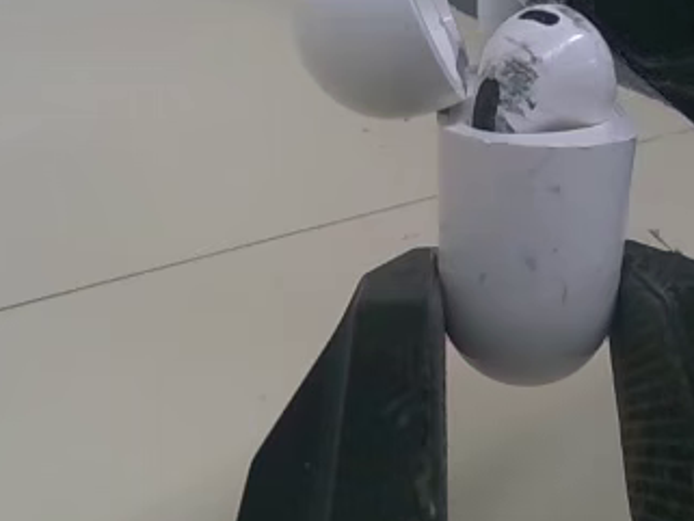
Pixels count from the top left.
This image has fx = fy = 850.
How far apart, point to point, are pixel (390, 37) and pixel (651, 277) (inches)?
1.3
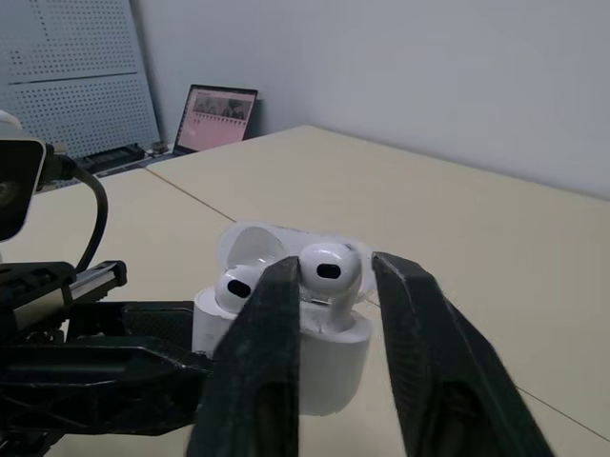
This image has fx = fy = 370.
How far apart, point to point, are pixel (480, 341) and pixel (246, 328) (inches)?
1.6
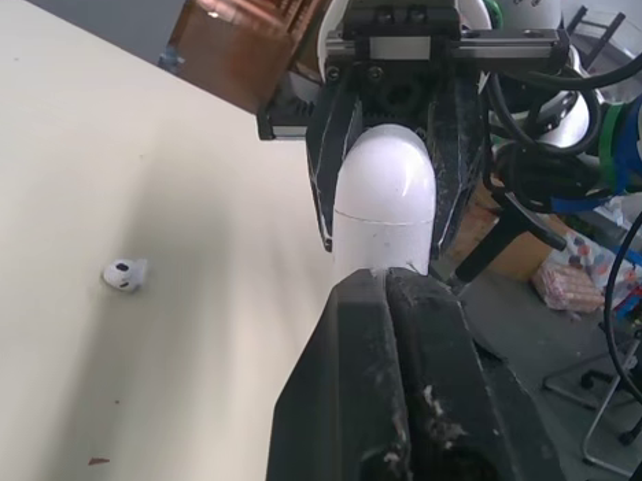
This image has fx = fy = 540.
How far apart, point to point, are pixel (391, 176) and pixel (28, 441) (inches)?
6.2
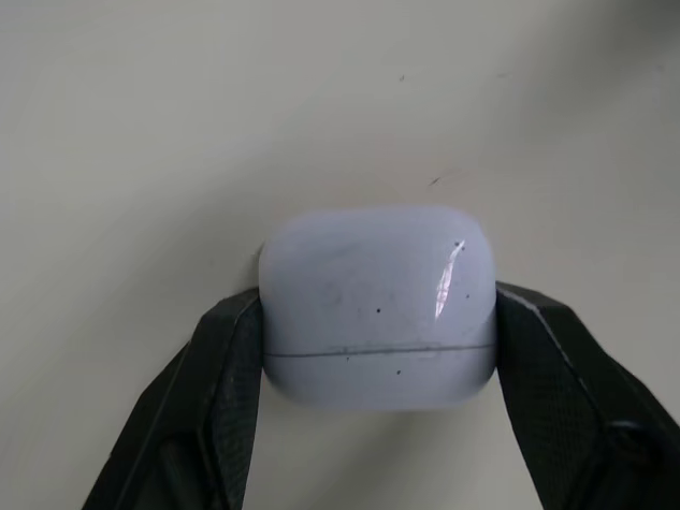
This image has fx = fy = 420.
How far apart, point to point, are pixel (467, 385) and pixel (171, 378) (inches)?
2.1
